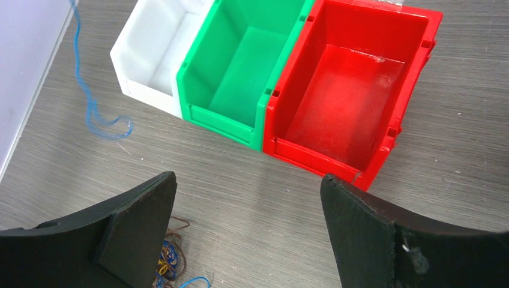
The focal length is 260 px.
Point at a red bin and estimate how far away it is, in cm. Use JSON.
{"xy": [340, 98], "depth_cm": 32.1}
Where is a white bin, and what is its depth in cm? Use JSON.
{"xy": [165, 21], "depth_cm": 39.9}
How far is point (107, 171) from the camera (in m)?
0.407
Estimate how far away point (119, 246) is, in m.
0.087
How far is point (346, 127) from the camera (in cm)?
31.1
